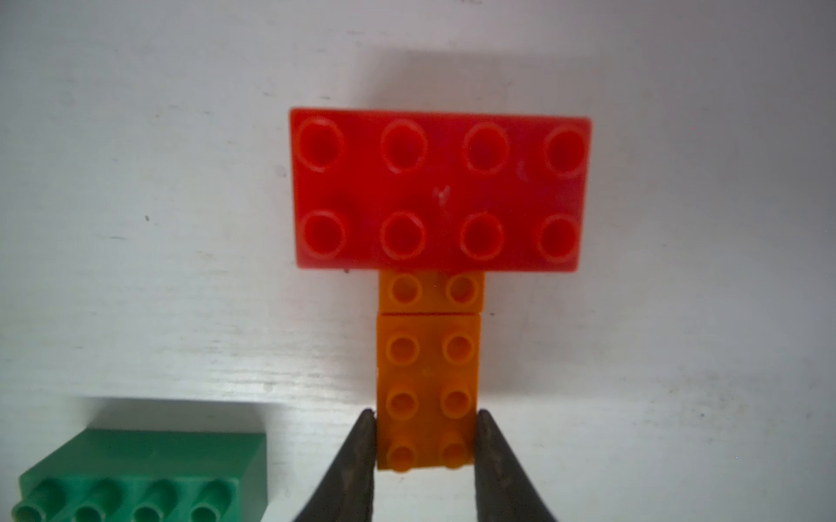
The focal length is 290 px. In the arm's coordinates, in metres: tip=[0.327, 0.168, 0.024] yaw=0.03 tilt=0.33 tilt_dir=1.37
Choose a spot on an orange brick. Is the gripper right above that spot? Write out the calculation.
Orange brick: pixel (427, 362)
Spot straight below the gripper: (421, 426)
Gap right in the picture ≈ 0.001 m
Gap up in the picture ≈ 0.024 m
Picture right, in the arm's axes = (cos(yaw), sin(yaw)) = (cos(0.03), sin(0.03)) = (1.000, 0.030)
Picture up, in the arm's axes = (-sin(yaw), cos(yaw)) = (-0.030, 1.000)
Move = gap right × picture right + gap up × picture up = 0.001 × (1.000, 0.030) + 0.024 × (-0.030, 1.000) = (0.000, 0.024) m
Goal = tip + move = (0.327, 0.168) + (0.000, 0.024) = (0.327, 0.192) m
Length of the move = √(0.000² + 0.024²) = 0.024 m
Lined up (within 0.02 m)? 0.024 ≥ 0.02, so no
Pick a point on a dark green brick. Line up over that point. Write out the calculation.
Dark green brick: pixel (145, 466)
Spot straight below the gripper: (421, 426)
Gap right in the picture ≈ -0.088 m
Gap up in the picture ≈ -0.011 m
Picture right, in the arm's axes = (cos(yaw), sin(yaw)) = (cos(0.03), sin(0.03)) = (1.000, 0.030)
Picture up, in the arm's axes = (-sin(yaw), cos(yaw)) = (-0.030, 1.000)
Move = gap right × picture right + gap up × picture up = -0.088 × (1.000, 0.030) + (-0.011) × (-0.030, 1.000) = (-0.088, -0.014) m
Goal = tip + move = (0.327, 0.168) + (-0.088, -0.014) = (0.239, 0.154) m
Length of the move = √((-0.088)² + (-0.014)²) = 0.089 m
Lined up before the move (within 0.02 m)? 0.089 ≥ 0.02, so no
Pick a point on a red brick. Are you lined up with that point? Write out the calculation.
Red brick: pixel (440, 189)
Spot straight below the gripper: (421, 426)
Gap right in the picture ≈ 0.002 m
Gap up in the picture ≈ 0.068 m
Picture right, in the arm's axes = (cos(yaw), sin(yaw)) = (cos(0.03), sin(0.03)) = (1.000, 0.030)
Picture up, in the arm's axes = (-sin(yaw), cos(yaw)) = (-0.030, 1.000)
Move = gap right × picture right + gap up × picture up = 0.002 × (1.000, 0.030) + 0.068 × (-0.030, 1.000) = (0.000, 0.068) m
Goal = tip + move = (0.327, 0.168) + (0.000, 0.068) = (0.327, 0.236) m
Length of the move = √(0.000² + 0.068²) = 0.068 m
Lined up (within 0.02 m)? 0.068 ≥ 0.02, so no
